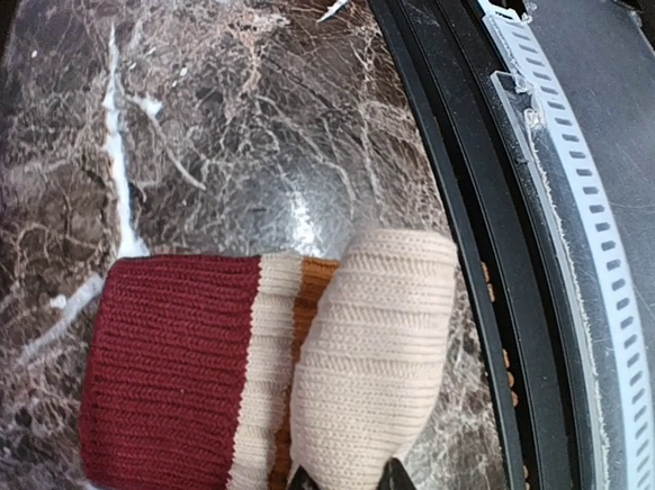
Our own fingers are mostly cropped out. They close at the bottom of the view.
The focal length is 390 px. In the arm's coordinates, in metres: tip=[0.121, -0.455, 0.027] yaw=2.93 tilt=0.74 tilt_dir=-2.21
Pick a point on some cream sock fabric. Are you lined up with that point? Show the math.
Cream sock fabric: at (367, 377)
Where the gripper would land if lowered vertically: (349, 472)
Error right in the picture ≈ -0.001 m
Error up in the picture ≈ 0.025 m
Picture right, in the arm's axes = (cos(yaw), sin(yaw)) = (cos(2.93), sin(2.93)) = (-0.978, 0.210)
Picture up, in the arm's axes = (-sin(yaw), cos(yaw)) = (-0.210, -0.978)
Move = error right × picture right + error up × picture up = -0.001 × (-0.978, 0.210) + 0.025 × (-0.210, -0.978) = (-0.004, -0.025) m
Target = tip + move = (0.121, -0.455) + (-0.004, -0.025) = (0.117, -0.480) m
Length of the move = √((-0.004)² + (-0.025)²) = 0.025 m
Lined up (within 0.02 m)? 0.025 ≥ 0.02, so no
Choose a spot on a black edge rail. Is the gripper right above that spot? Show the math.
Black edge rail: at (465, 145)
Where the gripper would land if lowered vertically: (349, 472)
Error right in the picture ≈ 0.063 m
Error up in the picture ≈ 0.118 m
Picture right, in the arm's axes = (cos(yaw), sin(yaw)) = (cos(2.93), sin(2.93)) = (-0.978, 0.210)
Picture up, in the arm's axes = (-sin(yaw), cos(yaw)) = (-0.210, -0.978)
Move = error right × picture right + error up × picture up = 0.063 × (-0.978, 0.210) + 0.118 × (-0.210, -0.978) = (-0.086, -0.102) m
Target = tip + move = (0.121, -0.455) + (-0.086, -0.102) = (0.035, -0.557) m
Length of the move = √((-0.086)² + (-0.102)²) = 0.133 m
Lined up (within 0.02 m)? 0.133 ≥ 0.02, so no
